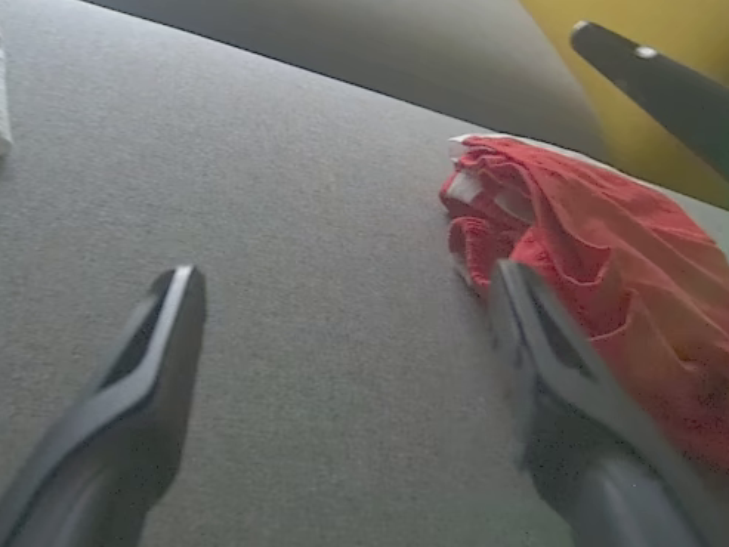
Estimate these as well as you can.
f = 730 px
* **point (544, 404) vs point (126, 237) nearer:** point (544, 404)
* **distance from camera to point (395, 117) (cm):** 46
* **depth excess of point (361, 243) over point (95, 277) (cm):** 8
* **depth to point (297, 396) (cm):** 25
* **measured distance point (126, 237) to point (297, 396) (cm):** 9
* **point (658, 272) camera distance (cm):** 30
